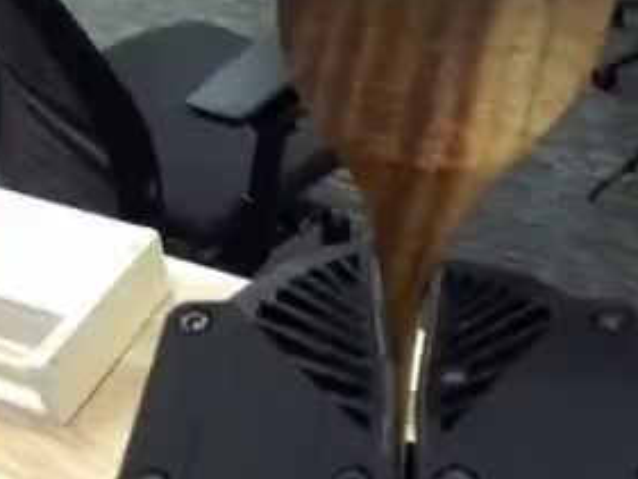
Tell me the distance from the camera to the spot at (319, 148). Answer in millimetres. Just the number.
1255

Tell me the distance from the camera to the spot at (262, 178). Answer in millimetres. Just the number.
1102

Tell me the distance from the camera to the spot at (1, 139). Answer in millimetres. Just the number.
1330

